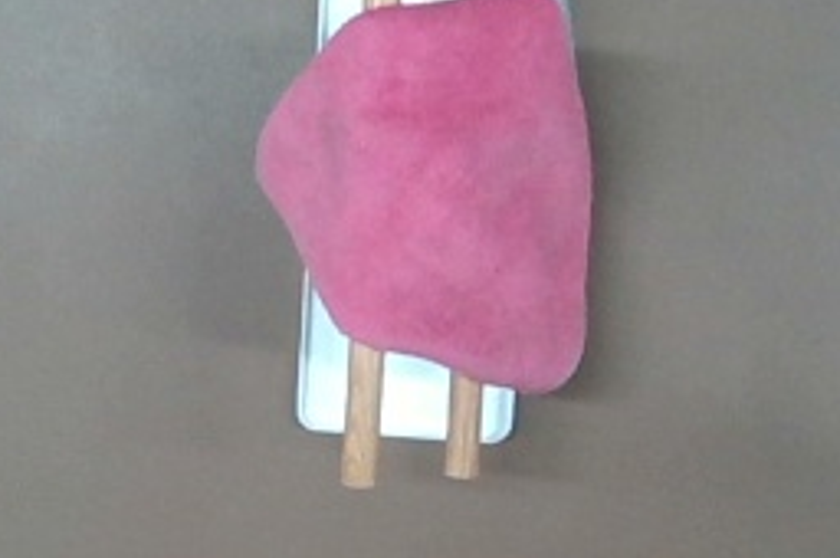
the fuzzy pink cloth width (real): 0.138 m.
